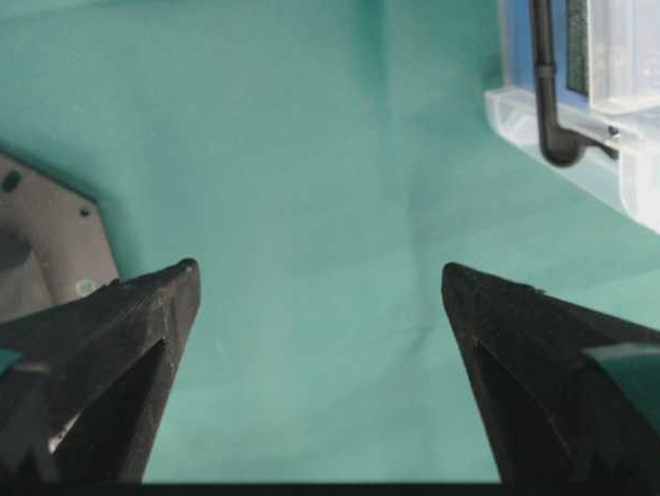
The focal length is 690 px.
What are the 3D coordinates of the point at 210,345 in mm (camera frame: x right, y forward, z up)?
(-78, 448, -63)

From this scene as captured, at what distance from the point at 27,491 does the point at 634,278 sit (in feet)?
1.596

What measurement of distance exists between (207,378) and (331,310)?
94 mm

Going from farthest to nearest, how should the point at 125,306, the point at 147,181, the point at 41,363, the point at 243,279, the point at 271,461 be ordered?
1. the point at 271,461
2. the point at 243,279
3. the point at 147,181
4. the point at 125,306
5. the point at 41,363

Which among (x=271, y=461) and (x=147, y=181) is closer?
(x=147, y=181)

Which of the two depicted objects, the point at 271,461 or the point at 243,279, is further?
the point at 271,461

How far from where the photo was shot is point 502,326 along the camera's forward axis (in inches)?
5.07

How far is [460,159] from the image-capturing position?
433 mm

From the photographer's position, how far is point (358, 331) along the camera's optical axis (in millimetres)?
467

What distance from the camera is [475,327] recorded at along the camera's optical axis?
0.146m

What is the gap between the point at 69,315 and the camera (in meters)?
0.117

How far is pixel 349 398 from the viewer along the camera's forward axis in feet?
1.602

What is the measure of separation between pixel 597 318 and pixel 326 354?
35.8cm

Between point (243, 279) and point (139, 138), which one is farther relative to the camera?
point (243, 279)

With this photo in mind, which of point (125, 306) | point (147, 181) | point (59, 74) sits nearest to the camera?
point (125, 306)

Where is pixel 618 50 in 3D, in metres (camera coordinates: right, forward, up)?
(0.106, 0.256, 0.073)

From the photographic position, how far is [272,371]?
1.527ft

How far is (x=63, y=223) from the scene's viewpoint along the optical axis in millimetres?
380

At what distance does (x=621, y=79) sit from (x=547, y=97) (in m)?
0.064

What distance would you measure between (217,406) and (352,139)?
0.202 metres

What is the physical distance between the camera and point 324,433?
1.626ft

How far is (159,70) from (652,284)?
0.374 m

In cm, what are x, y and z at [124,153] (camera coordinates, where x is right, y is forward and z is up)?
(-11.6, 38.7, 5.3)
